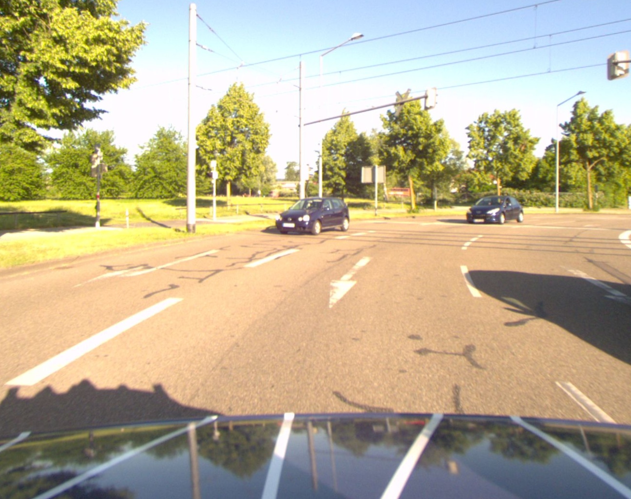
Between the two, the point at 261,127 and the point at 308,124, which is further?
the point at 261,127

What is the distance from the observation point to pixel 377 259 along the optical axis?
11226 millimetres

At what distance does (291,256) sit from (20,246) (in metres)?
8.35

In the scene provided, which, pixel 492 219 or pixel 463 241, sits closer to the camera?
pixel 463 241

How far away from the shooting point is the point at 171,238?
15.0m

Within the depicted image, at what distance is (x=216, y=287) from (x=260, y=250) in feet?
16.9

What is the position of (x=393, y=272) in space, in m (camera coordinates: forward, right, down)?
(9.36, 1.59, 0.45)

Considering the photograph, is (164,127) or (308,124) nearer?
(308,124)

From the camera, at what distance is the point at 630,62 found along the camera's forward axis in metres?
15.2

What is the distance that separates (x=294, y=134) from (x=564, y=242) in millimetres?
12883

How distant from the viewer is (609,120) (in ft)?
129

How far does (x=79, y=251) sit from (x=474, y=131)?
36628 millimetres

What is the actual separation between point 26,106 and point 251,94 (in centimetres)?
2378

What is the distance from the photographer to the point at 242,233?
1858 centimetres

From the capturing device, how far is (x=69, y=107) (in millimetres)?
10087

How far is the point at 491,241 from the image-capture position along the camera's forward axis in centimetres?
1539

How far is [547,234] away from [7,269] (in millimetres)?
18089

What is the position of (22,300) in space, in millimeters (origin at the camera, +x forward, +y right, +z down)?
(7028, -4765, 819)

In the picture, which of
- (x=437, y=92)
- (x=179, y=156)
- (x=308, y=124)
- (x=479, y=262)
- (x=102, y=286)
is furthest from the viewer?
(x=179, y=156)

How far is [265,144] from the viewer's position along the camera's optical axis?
3136cm

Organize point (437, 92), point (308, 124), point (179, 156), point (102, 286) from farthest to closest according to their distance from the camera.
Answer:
1. point (179, 156)
2. point (308, 124)
3. point (437, 92)
4. point (102, 286)

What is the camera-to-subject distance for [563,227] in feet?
69.7

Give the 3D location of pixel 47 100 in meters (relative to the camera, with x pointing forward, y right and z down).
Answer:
(10.59, -6.94, -3.81)
